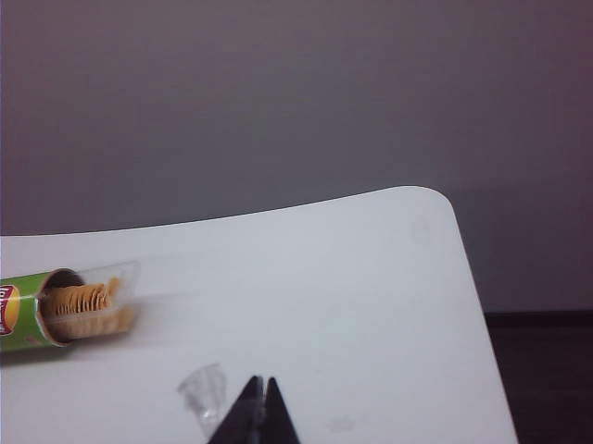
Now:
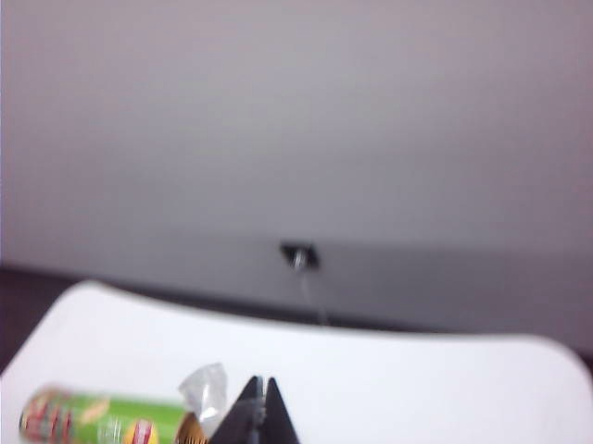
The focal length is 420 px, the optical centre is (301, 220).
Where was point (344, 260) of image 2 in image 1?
hidden
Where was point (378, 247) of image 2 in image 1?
hidden
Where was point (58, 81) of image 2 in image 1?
out of view
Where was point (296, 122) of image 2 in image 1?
[180, 76]
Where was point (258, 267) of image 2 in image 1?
hidden
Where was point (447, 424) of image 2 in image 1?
[328, 252]
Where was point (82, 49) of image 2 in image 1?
out of view
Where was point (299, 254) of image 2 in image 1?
hidden
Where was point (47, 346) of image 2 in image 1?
out of view
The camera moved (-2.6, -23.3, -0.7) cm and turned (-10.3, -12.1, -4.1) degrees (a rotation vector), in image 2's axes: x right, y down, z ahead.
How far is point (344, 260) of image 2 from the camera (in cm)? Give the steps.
Same point in image 1: hidden, so can't triangulate
Depth ~ 98.8 cm
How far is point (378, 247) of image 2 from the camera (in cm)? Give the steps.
Same point in image 1: hidden, so can't triangulate
Depth ~ 91.2 cm
